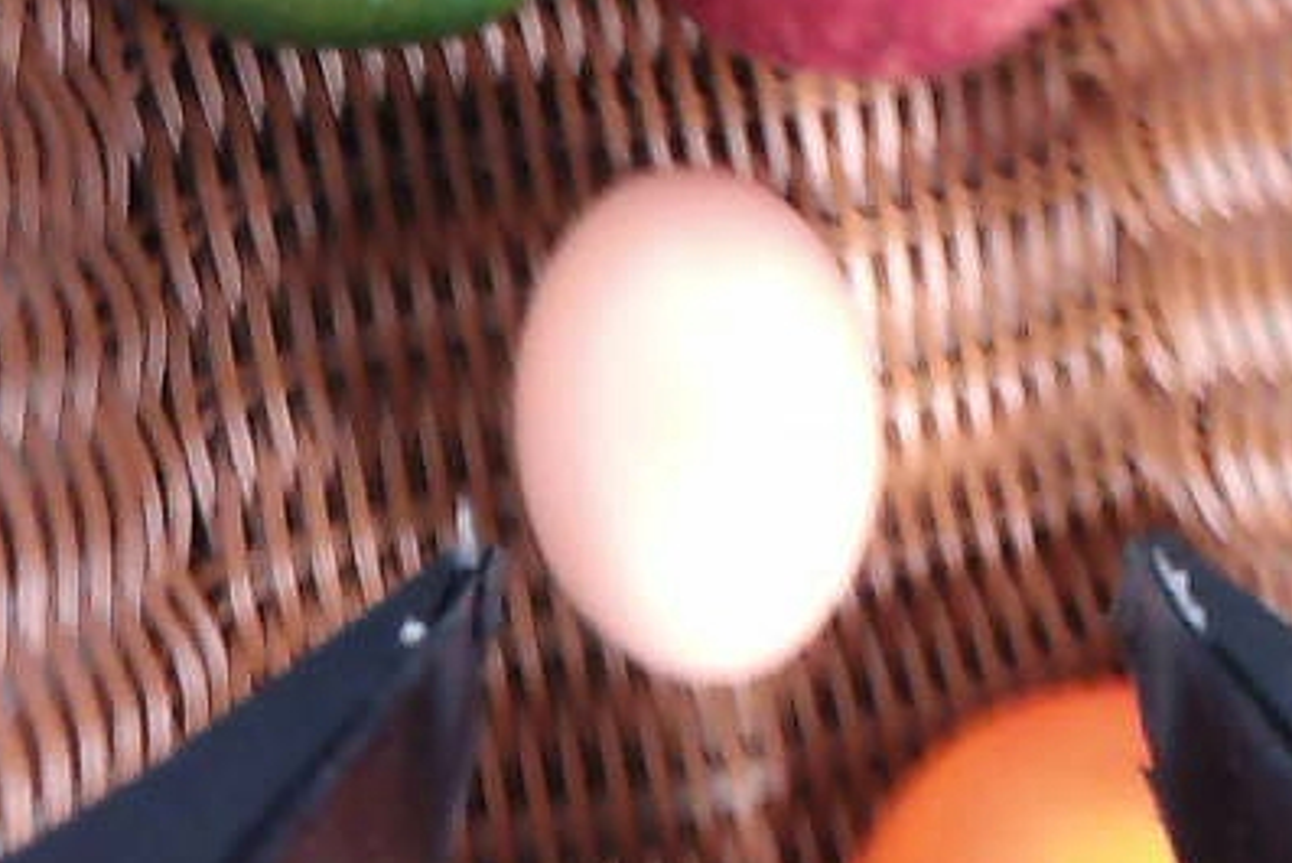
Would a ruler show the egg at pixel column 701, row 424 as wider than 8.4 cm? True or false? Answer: false
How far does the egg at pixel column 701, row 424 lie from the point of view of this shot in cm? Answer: 16.3 cm
